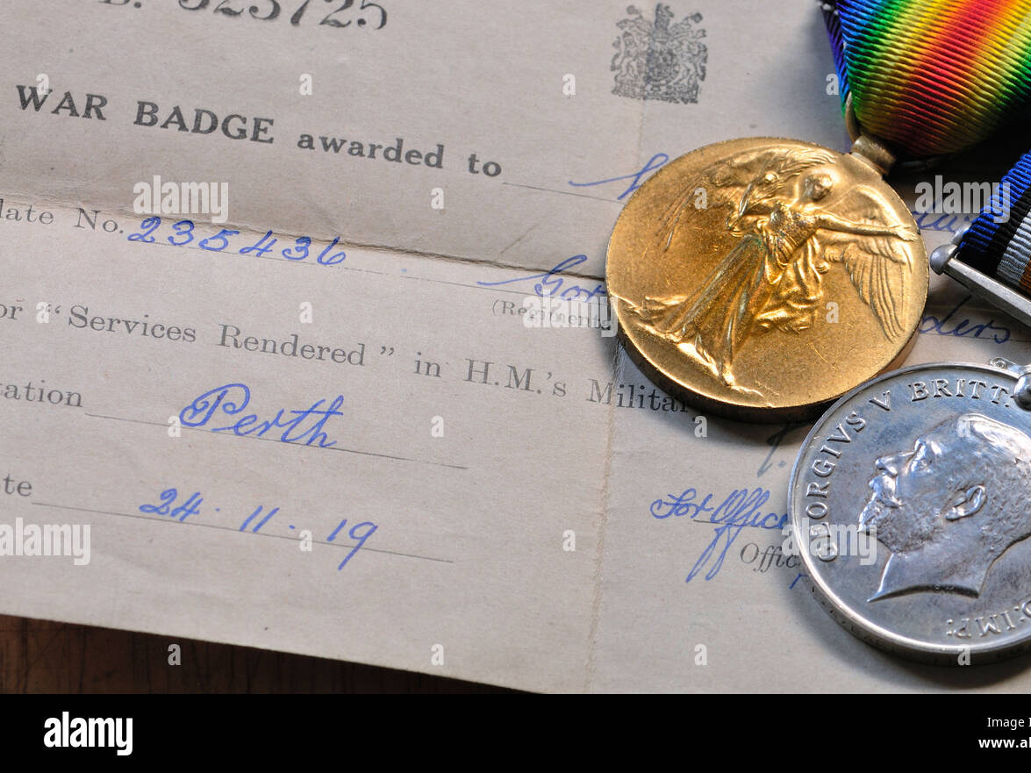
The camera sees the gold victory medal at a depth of 18.5 cm.
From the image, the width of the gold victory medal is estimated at 3.7 cm.
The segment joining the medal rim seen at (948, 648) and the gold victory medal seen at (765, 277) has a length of 4.7 cm.
